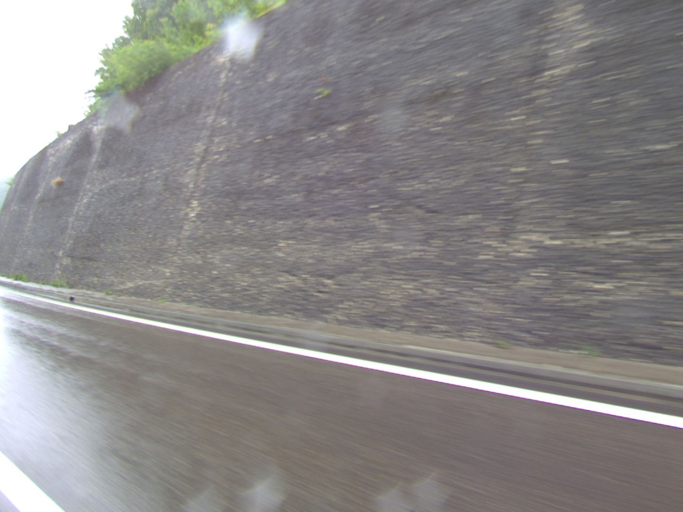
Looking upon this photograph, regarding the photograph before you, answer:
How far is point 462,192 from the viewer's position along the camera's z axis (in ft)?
25.6

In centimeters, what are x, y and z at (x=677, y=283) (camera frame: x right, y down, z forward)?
(382, 30, 558)

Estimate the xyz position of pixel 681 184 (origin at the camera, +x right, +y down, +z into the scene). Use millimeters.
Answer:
(4016, -817, 5756)

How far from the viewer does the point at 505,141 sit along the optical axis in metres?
7.47

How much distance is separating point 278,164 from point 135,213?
288 inches

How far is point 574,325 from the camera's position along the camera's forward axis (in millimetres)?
6200

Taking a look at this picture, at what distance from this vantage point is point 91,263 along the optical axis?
18478 mm

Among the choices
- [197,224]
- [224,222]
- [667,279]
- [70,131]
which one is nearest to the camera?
[667,279]

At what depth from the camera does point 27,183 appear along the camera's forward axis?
112ft

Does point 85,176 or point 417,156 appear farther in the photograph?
point 85,176

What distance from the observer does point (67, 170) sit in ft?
83.8

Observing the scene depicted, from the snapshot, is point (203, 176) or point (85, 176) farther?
point (85, 176)

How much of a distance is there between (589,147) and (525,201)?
1.07 m

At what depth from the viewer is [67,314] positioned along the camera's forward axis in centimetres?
1299

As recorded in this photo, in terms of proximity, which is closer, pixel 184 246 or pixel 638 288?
pixel 638 288

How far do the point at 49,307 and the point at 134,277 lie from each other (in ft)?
7.75

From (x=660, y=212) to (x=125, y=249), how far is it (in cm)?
1514

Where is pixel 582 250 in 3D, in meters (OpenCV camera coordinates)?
(3.13, -0.08, 6.40)

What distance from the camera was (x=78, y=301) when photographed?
15.9 m

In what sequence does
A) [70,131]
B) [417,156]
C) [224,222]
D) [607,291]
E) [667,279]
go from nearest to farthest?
1. [667,279]
2. [607,291]
3. [417,156]
4. [224,222]
5. [70,131]

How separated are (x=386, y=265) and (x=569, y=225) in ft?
10.2

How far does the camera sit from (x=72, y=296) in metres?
16.5

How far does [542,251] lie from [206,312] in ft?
25.1
